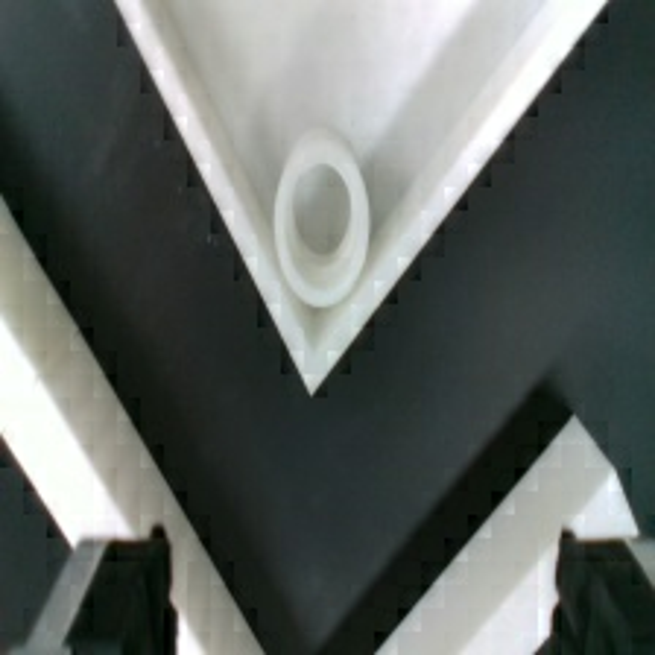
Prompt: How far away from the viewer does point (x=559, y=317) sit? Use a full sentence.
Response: Along the camera's viewing axis, point (x=559, y=317) is 7.7 inches out.

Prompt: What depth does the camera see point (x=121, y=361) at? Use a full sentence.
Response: The photo places point (x=121, y=361) at a depth of 7.5 inches.

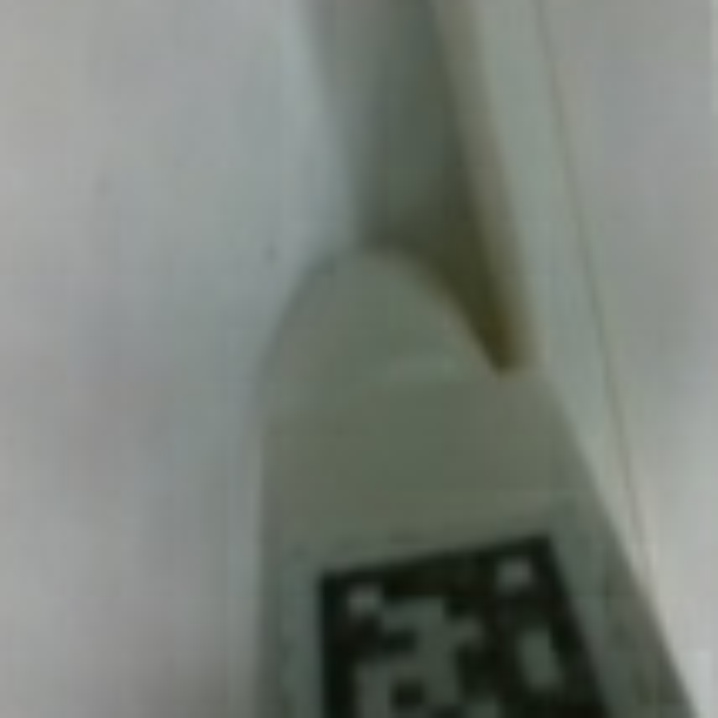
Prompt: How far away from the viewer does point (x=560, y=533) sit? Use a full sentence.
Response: Along the camera's viewing axis, point (x=560, y=533) is 3.2 inches out.

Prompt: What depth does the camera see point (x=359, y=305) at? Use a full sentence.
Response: The photo places point (x=359, y=305) at a depth of 4.9 inches.

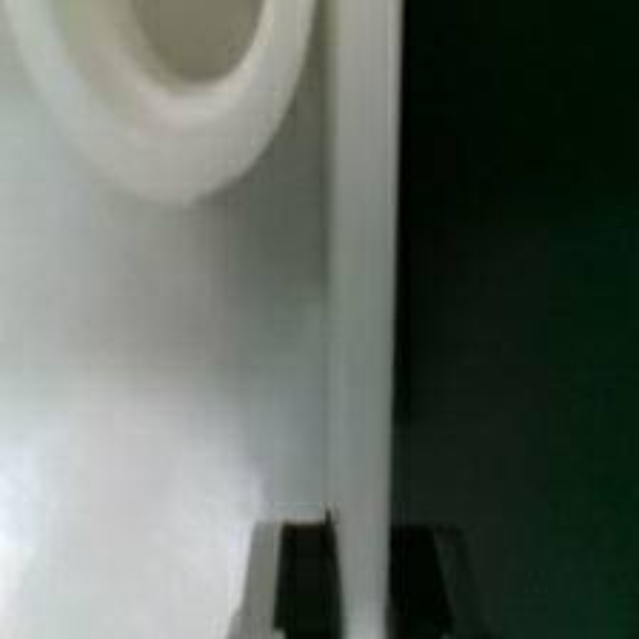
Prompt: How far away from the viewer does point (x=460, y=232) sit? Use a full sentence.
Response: Along the camera's viewing axis, point (x=460, y=232) is 4.0 inches out.

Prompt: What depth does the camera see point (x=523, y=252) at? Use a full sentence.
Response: The photo places point (x=523, y=252) at a depth of 4.1 inches.

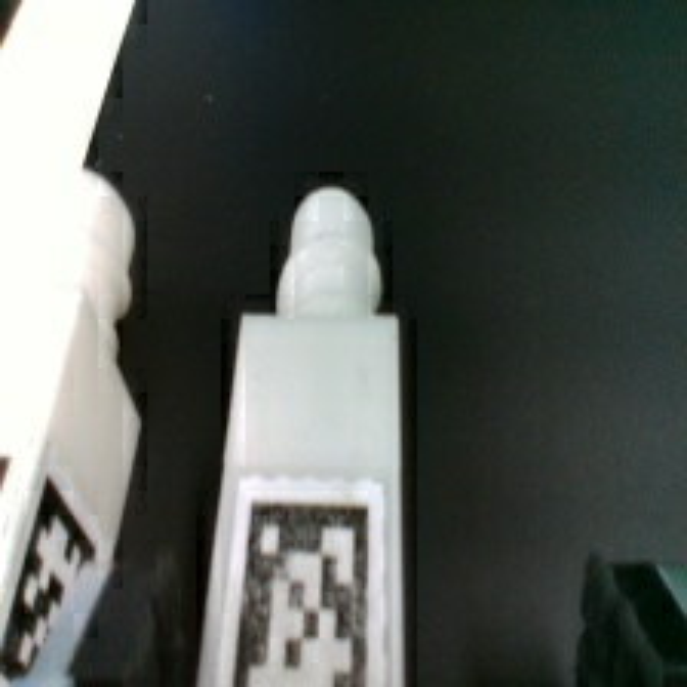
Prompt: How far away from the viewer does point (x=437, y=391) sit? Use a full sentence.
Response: Along the camera's viewing axis, point (x=437, y=391) is 4.7 inches out.

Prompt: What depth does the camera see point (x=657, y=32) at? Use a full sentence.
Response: The photo places point (x=657, y=32) at a depth of 6.5 inches.

